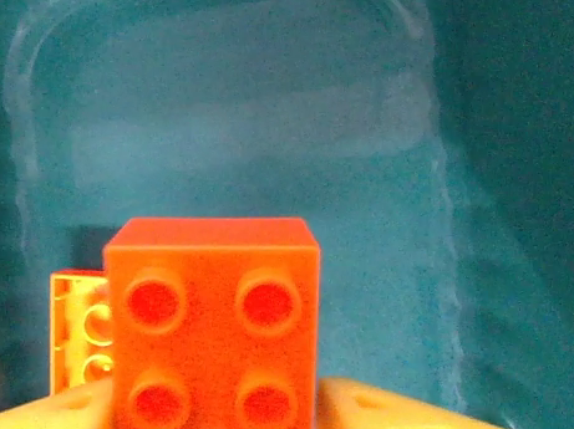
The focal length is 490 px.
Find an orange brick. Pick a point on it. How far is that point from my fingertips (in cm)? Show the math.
Where the fingertips would meet: at (222, 401), depth ~ 9.3 cm
Orange brick: at (214, 297), depth ~ 7.4 cm
Forward = object depth - fingertip depth = 7.4 - 9.3 = -1.9 cm
Right of the fingertips ~ -0.1 cm
Down from the fingertips ~ -2.3 cm
Straight-line distance = sqrt(forward**2 + right**2 + down**2) = sqrt((-1.9)**2 + (-0.1)**2 + (-2.3)**2) = 3.0 cm
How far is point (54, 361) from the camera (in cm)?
15.3
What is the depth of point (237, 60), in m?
0.156
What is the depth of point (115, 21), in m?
0.158
